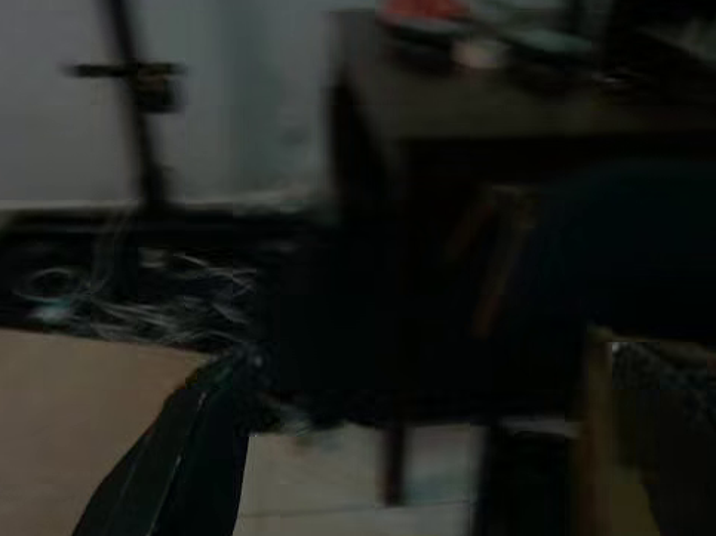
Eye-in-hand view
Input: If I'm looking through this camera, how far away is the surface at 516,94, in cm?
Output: Depth: 83.4 centimeters.
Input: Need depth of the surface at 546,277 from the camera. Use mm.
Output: I'd estimate 562 millimeters.
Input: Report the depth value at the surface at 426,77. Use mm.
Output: It's 907 millimeters away.
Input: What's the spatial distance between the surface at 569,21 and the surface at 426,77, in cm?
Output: approx 30.5 centimeters
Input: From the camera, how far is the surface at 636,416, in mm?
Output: The surface at 636,416 sits about 91 millimeters away.
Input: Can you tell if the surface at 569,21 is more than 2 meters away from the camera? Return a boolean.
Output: false
